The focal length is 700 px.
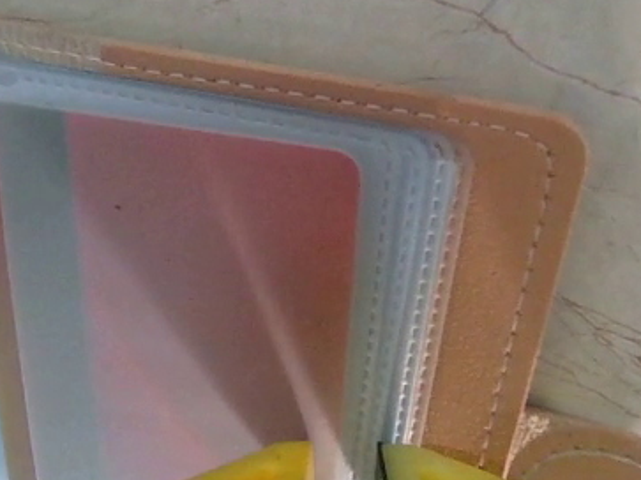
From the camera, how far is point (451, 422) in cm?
9.6

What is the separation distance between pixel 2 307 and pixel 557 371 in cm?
8.3

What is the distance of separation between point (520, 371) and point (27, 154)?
0.073m

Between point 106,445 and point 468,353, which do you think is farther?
point 106,445

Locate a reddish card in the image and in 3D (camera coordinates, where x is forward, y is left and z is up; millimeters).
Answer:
(200,286), at (98, 17, -6)

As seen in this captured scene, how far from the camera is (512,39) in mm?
77

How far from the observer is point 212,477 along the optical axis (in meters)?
0.080

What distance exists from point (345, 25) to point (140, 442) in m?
0.073

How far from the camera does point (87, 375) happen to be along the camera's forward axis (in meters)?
0.110

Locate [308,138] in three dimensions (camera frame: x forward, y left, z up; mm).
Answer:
(86, 1, 13)

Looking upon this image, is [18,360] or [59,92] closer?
[59,92]

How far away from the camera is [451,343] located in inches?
3.60

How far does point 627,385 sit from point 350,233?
0.134ft

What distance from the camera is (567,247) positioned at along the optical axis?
0.276 feet

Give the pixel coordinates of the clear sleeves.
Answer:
[405, 322]

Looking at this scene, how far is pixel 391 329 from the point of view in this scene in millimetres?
93

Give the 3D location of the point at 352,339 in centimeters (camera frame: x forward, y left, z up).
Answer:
(9.5, -0.4, -1.3)

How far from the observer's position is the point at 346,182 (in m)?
0.086
